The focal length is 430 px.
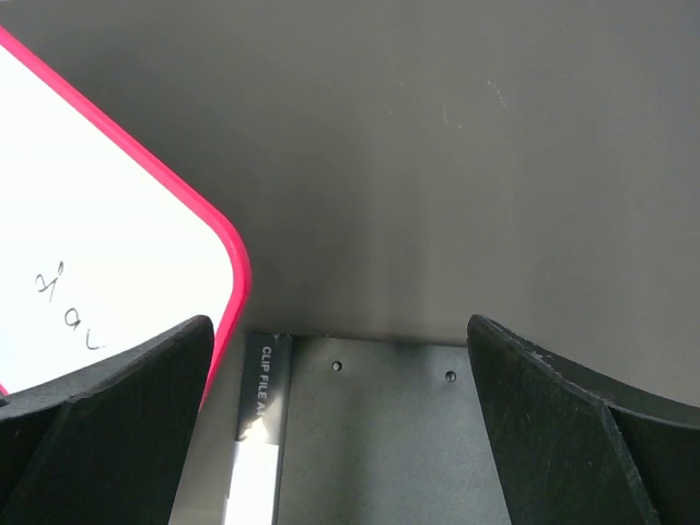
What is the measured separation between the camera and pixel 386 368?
32.7 centimetres

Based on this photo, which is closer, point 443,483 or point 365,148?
point 443,483

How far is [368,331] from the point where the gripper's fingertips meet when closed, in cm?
19.7

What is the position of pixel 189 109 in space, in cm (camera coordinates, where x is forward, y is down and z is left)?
(41.8, -15.3, 15.7)

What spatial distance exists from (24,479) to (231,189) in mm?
349

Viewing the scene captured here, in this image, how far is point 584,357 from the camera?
0.313 metres

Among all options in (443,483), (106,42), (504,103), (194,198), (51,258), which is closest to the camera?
(194,198)

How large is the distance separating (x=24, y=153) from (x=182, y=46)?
273 mm

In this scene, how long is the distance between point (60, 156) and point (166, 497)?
0.171 meters

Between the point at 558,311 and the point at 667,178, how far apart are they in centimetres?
13.7

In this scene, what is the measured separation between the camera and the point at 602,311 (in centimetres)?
31.8

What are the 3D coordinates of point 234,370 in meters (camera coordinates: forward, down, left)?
(0.350, 0.085, 0.094)

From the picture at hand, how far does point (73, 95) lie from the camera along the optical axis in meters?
0.183

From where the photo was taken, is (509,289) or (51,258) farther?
(509,289)

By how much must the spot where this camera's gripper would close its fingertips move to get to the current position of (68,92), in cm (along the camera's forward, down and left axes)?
(3.5, -9.6, 11.9)

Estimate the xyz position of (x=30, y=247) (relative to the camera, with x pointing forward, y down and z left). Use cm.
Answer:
(25.3, -1.1, 19.1)

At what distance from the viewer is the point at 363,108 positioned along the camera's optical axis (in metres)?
0.387

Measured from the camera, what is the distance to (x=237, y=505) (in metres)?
0.320

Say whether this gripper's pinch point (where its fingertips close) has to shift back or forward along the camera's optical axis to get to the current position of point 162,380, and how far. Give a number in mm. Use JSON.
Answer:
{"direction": "back", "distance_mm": 41}

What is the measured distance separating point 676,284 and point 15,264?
1.500 ft

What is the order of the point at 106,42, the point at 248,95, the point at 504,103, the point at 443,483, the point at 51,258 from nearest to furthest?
the point at 51,258, the point at 443,483, the point at 504,103, the point at 248,95, the point at 106,42

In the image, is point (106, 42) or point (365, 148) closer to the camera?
point (365, 148)

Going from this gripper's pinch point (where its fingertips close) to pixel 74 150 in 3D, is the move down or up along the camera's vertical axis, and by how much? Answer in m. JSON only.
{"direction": "up", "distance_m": 0.073}

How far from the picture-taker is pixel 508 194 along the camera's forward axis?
0.349 meters

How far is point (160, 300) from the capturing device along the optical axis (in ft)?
0.642

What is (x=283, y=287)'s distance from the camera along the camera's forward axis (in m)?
0.363

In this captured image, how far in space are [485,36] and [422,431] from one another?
1.123 ft
